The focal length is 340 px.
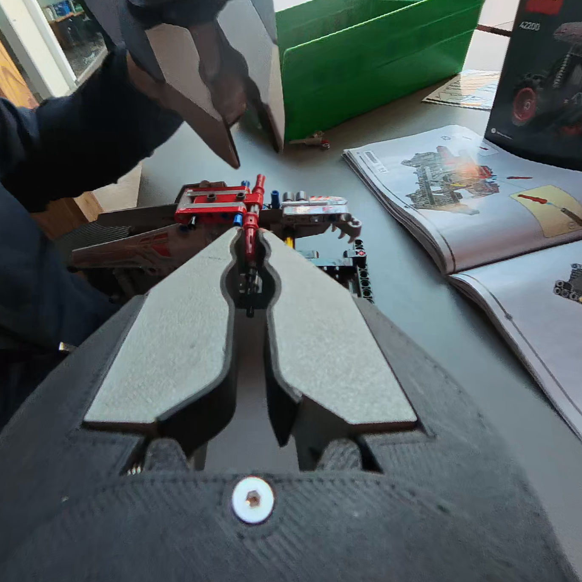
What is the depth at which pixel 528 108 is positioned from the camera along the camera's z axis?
298 millimetres

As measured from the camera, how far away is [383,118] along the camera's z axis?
41.6 centimetres

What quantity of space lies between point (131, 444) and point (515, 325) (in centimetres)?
20.5

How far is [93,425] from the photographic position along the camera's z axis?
0.202 feet

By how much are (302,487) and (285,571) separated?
0.033ft

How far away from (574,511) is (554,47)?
295mm

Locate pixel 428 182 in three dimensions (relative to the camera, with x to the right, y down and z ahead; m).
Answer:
(0.115, -0.096, 0.307)

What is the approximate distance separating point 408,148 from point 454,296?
0.193 meters

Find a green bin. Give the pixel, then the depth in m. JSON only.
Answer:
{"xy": [374, 55], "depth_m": 0.380}

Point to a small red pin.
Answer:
[250,245]

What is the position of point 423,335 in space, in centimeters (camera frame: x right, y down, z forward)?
(7.5, 2.5, 21.8)

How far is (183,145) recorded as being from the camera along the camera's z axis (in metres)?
0.452

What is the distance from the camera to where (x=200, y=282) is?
0.099 meters

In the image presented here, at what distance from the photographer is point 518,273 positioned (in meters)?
0.223

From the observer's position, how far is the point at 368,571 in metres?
0.048

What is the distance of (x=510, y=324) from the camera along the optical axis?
204 millimetres
